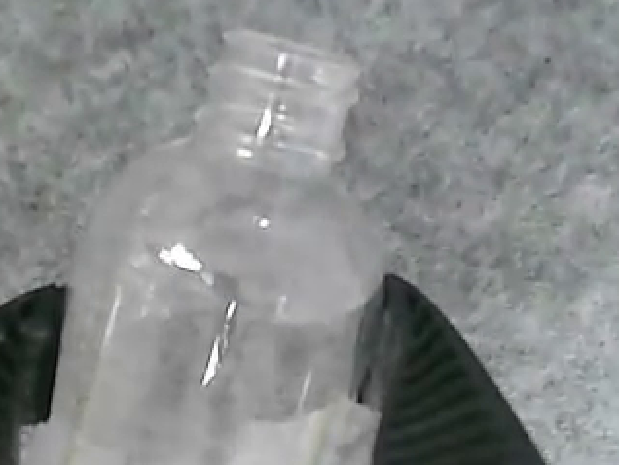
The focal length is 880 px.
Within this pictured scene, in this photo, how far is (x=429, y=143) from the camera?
17.0 cm

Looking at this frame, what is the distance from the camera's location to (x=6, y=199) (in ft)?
0.468

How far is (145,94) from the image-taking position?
144 millimetres

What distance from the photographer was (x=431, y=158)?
0.562ft

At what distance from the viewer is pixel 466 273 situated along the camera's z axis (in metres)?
0.184

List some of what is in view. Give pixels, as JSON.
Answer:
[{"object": "uncapped bottle", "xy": [232, 216]}]
